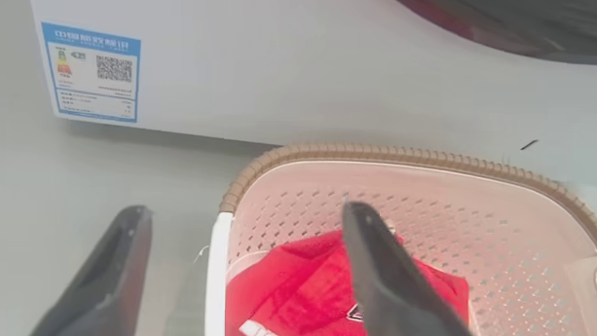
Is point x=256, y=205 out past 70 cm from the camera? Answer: no
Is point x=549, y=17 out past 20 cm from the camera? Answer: yes
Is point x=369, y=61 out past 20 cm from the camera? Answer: yes
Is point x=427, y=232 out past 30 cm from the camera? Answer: yes
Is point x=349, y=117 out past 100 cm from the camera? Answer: no
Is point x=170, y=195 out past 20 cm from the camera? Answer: yes
